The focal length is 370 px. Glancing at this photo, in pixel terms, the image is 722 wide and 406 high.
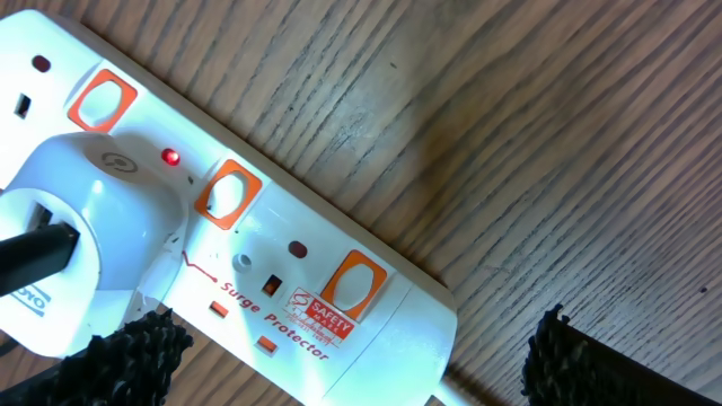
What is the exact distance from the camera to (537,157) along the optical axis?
0.132 meters

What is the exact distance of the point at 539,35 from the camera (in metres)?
0.123

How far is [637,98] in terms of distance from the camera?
0.124 metres

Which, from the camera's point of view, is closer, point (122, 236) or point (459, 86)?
point (122, 236)

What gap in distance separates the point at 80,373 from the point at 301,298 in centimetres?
7.3

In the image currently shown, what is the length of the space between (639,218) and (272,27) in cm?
15.2

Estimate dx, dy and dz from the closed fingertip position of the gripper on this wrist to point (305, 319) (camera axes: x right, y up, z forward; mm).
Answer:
(-19, -8, 37)

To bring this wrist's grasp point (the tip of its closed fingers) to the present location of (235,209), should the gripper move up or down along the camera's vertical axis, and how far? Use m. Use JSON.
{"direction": "up", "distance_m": 0.032}

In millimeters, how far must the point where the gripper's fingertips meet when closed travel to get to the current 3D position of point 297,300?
42

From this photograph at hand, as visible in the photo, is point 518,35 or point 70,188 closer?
point 70,188

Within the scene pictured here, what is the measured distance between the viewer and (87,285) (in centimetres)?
10.0

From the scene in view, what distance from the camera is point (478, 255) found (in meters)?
0.144

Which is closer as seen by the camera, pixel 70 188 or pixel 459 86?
pixel 70 188

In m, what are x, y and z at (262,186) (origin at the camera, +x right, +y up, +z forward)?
(-0.034, 0.005, 0.129)

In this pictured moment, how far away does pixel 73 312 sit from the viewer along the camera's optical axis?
104 mm

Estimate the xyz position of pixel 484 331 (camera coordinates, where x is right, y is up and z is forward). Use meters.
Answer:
(0.052, -0.053, 0.151)

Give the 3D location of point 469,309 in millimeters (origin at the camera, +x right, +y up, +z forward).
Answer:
(46, -44, 149)

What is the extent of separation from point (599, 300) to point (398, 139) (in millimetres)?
100

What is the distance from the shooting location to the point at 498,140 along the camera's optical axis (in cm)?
13.3

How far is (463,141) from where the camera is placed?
0.442 feet

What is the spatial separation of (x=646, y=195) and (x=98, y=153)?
18.0cm

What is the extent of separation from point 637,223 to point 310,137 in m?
0.126

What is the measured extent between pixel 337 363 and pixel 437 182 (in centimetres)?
7.7

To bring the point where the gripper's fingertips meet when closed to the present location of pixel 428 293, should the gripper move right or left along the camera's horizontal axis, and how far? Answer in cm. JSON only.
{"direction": "right", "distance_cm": 2.5}

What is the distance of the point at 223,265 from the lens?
13.2cm
